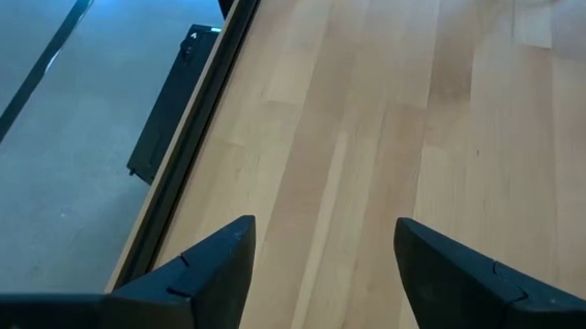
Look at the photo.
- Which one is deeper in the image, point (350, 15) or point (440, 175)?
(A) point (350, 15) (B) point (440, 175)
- A
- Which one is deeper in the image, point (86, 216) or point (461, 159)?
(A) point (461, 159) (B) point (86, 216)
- B
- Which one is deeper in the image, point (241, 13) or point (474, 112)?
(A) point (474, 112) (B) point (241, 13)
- B
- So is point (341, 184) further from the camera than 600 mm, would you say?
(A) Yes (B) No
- B
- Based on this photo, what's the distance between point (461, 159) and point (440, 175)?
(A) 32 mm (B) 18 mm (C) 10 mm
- A
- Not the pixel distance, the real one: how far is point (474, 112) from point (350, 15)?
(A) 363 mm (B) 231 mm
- B
